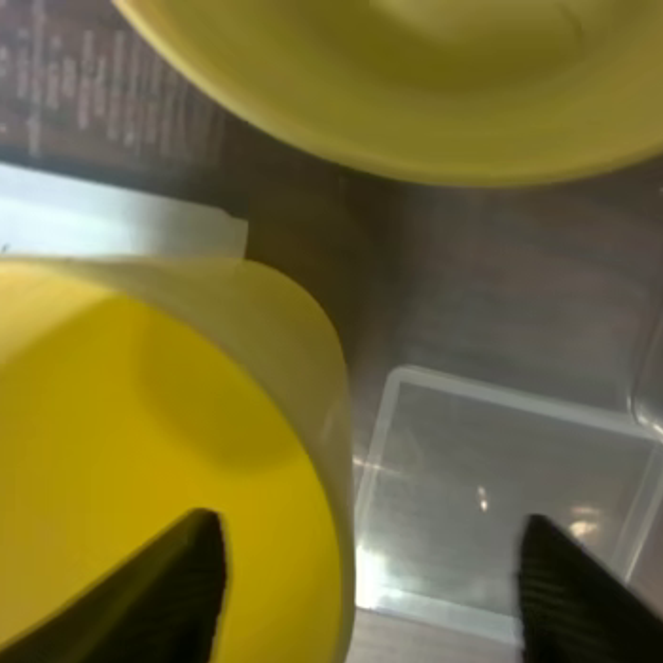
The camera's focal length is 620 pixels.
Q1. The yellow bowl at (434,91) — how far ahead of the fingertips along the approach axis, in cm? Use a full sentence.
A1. Along the gripper's pointing direction, the yellow bowl at (434,91) lies ahead of the fingertips by 6.1 centimetres.

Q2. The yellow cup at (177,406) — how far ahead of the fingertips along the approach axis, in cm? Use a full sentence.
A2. Along the gripper's pointing direction, the yellow cup at (177,406) lies ahead of the fingertips by 6.5 centimetres.

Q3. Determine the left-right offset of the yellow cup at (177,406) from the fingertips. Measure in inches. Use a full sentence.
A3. Taken left-right from the claw, the yellow cup at (177,406) is located 1.9 inches left.

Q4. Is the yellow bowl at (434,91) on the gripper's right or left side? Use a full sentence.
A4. Relative to the end effector, the yellow bowl at (434,91) falls on the right.

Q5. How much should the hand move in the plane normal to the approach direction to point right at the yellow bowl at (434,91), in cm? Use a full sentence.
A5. To center the yellow bowl at (434,91) on the tool axis, the gripper moves 1.4 centimetres right and 6.5 centimetres up.

